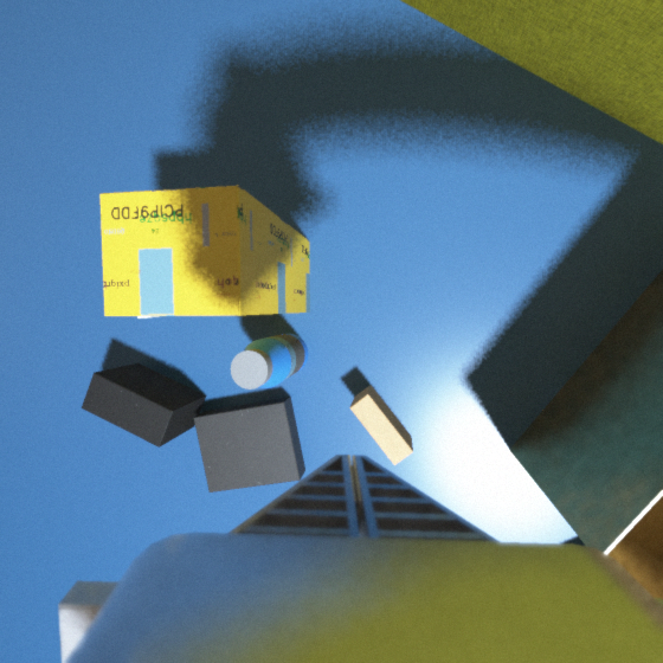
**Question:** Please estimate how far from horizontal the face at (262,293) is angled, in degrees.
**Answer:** 90

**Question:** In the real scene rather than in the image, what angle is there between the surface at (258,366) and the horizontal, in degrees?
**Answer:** 1

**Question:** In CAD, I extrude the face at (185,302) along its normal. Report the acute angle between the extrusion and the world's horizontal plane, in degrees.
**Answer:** 90

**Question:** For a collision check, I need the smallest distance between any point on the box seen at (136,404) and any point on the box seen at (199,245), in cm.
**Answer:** 9

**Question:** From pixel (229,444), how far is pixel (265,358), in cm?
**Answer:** 15

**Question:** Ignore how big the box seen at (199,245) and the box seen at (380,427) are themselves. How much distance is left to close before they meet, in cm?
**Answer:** 10

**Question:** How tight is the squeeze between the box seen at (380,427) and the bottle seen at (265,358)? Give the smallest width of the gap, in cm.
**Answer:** 6

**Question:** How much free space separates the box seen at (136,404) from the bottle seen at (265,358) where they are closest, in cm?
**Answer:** 8

